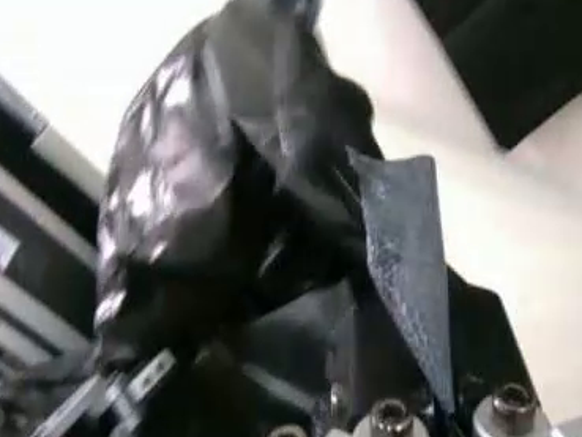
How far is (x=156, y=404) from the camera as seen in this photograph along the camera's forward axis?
301 mm

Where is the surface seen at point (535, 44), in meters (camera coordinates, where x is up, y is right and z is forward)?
(0.114, 0.213, 0.428)

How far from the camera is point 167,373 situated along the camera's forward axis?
30.0 cm

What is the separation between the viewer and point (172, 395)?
306mm

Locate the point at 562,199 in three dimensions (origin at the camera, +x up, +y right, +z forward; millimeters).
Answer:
(18, 314, 556)

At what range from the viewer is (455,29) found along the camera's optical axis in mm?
442

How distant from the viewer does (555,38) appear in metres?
0.42

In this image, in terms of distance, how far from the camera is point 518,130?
0.48 m

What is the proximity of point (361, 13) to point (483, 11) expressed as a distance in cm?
13.4

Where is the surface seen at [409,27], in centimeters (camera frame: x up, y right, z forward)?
(14.3, 11.9, 50.9)

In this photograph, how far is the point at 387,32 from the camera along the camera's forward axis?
52.3cm

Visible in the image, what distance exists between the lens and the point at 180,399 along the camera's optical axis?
30.9cm

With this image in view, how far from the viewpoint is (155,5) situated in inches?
24.70
